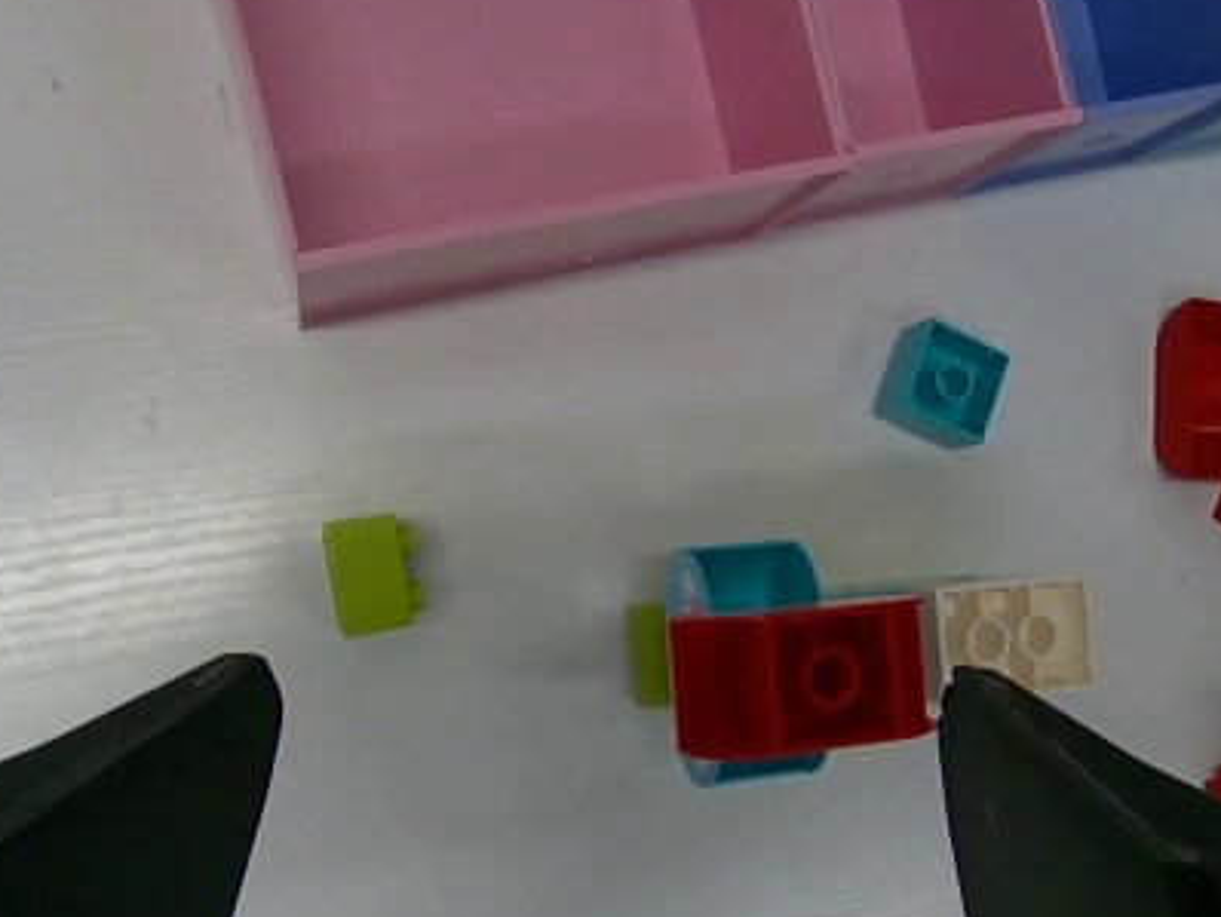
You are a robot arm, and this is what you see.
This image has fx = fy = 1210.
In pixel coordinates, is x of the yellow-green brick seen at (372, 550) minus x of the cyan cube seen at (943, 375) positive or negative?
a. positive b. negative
b. negative
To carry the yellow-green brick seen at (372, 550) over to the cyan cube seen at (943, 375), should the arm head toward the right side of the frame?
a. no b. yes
b. yes
